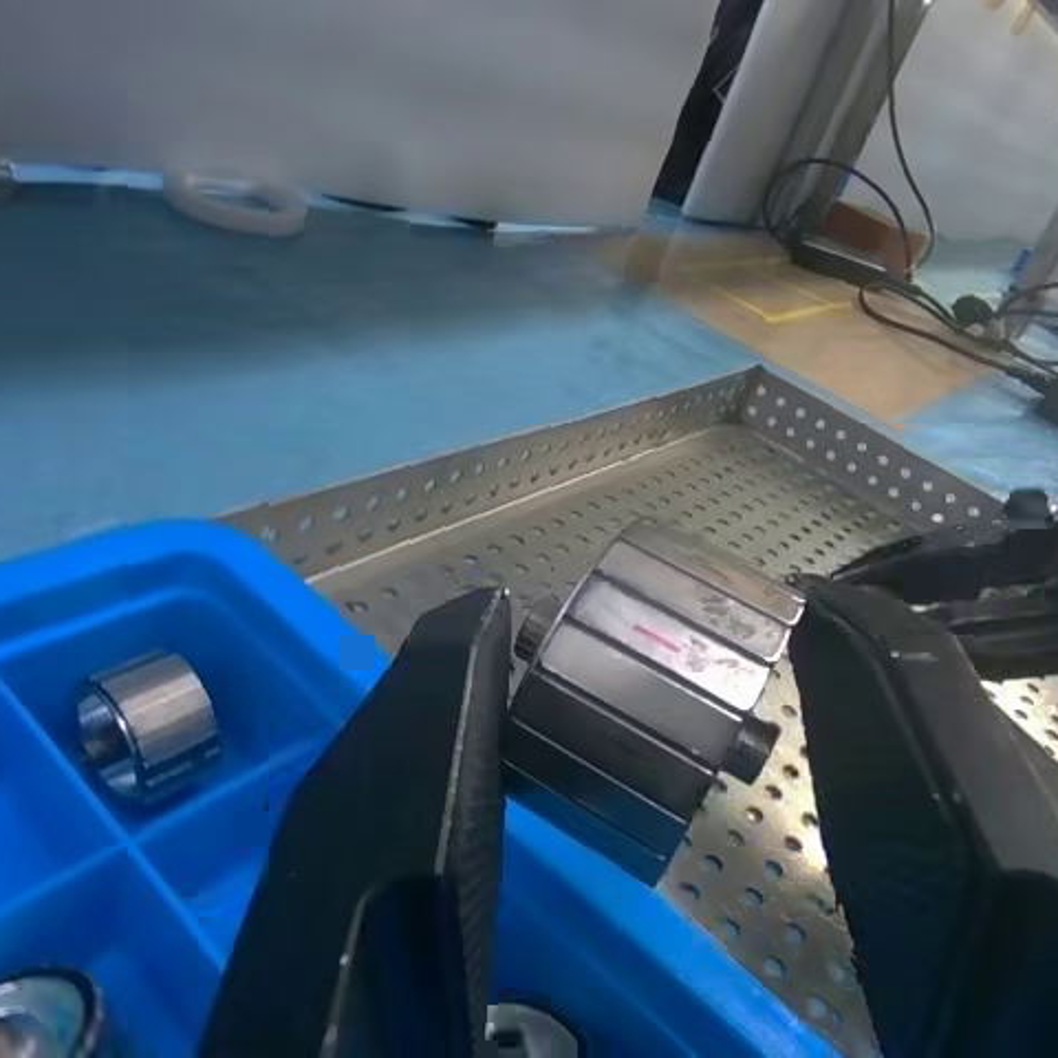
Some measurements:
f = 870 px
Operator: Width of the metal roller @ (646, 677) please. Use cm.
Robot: I'd say 3 cm.
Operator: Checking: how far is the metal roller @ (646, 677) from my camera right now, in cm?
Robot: I'd estimate 9 cm.
